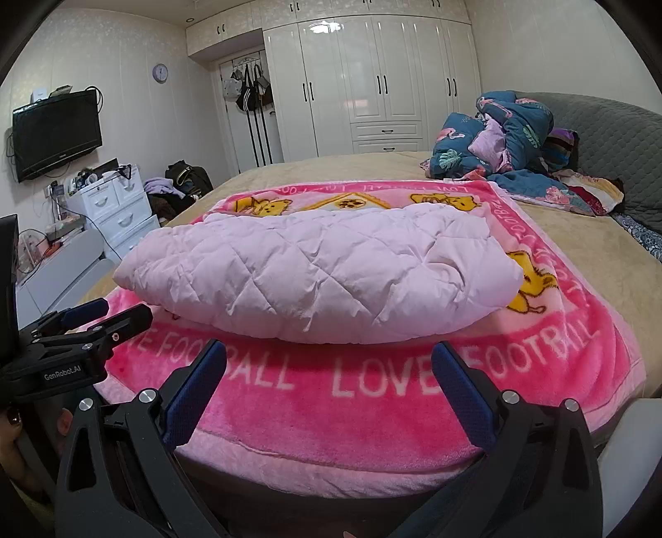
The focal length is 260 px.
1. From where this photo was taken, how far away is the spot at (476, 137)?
around 0.894 m
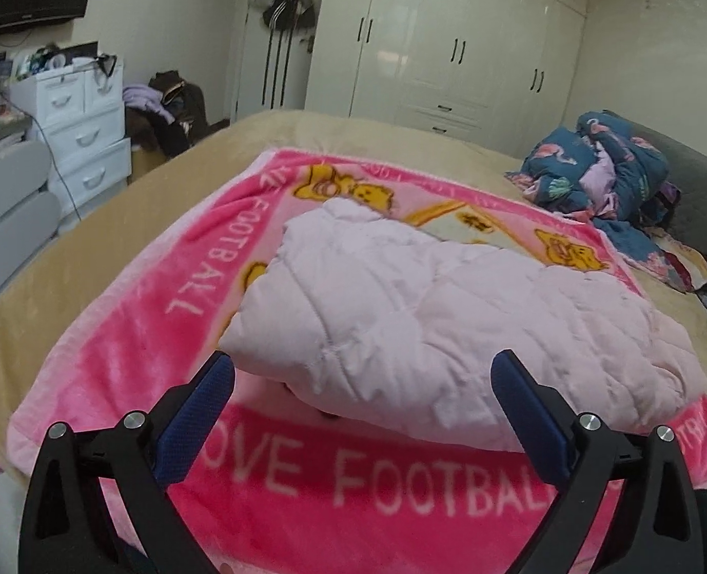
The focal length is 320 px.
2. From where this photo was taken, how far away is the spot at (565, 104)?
around 2.138 m
